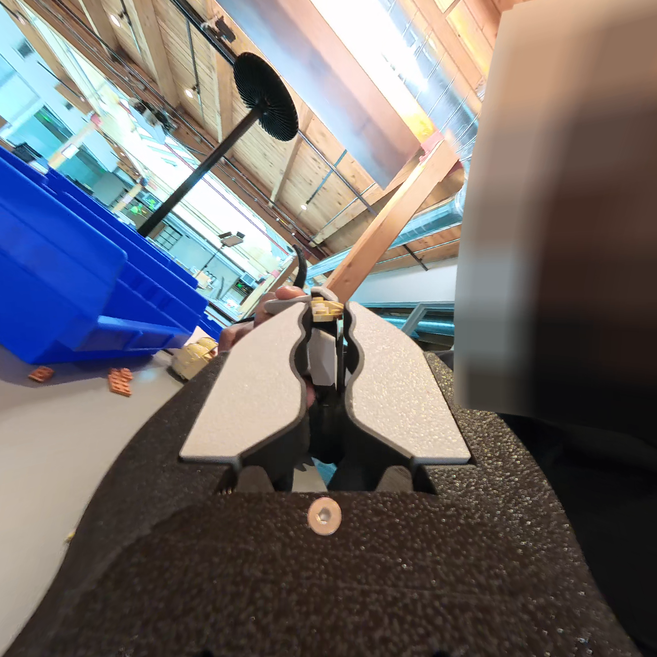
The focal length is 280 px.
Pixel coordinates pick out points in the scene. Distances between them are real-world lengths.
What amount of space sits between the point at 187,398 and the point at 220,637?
0.169ft

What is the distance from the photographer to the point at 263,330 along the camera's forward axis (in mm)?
105

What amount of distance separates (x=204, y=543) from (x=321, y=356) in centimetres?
13.3

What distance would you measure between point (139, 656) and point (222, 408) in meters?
0.04

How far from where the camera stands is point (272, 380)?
0.08 m

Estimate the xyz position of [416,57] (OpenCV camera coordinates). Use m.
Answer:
(0.494, -1.517, 1.544)

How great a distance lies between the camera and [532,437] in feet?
0.83

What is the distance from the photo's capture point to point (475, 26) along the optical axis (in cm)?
188.7

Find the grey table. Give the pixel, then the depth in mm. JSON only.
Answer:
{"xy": [53, 444], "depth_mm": 152}

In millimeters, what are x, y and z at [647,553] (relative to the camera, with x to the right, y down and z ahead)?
(195, 137, 169)

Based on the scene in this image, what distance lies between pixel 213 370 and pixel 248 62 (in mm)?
1776

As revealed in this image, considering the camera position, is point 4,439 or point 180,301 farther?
point 180,301

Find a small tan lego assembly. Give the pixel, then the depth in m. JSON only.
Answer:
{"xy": [326, 310], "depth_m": 0.136}

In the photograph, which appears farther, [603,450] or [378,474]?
[603,450]

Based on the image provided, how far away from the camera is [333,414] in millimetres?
419

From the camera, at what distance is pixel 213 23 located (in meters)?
2.86

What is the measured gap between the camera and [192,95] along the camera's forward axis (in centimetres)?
469.2

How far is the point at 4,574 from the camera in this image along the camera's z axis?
0.10 m

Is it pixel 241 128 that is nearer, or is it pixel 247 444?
pixel 247 444

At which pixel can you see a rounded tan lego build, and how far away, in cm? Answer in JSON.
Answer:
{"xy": [193, 355], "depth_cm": 36.3}
